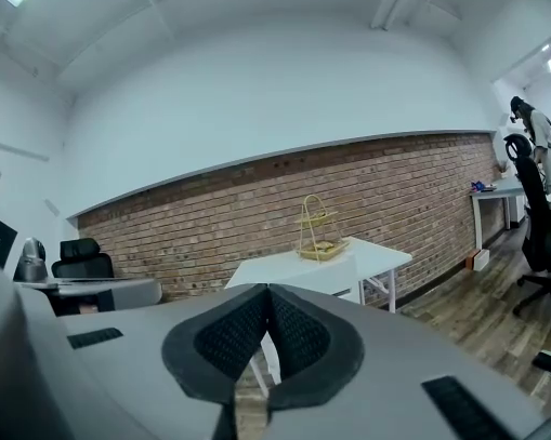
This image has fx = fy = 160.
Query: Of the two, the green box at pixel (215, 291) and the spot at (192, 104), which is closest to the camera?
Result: Green box not visible
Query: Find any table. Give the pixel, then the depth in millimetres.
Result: (310, 263), 811 millimetres
